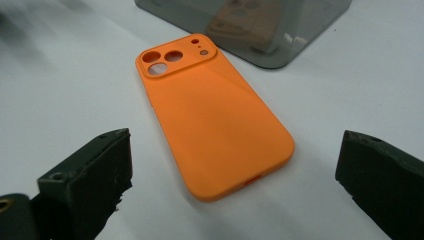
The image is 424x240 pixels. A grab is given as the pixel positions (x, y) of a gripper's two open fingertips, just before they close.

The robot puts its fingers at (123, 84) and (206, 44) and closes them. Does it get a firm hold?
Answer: No

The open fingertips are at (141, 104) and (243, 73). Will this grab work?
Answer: Yes

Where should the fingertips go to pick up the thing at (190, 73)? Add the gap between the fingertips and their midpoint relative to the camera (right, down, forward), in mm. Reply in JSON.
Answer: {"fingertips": [[148, 123], [250, 82]], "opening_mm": 90, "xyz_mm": [-8, -14, 174]}

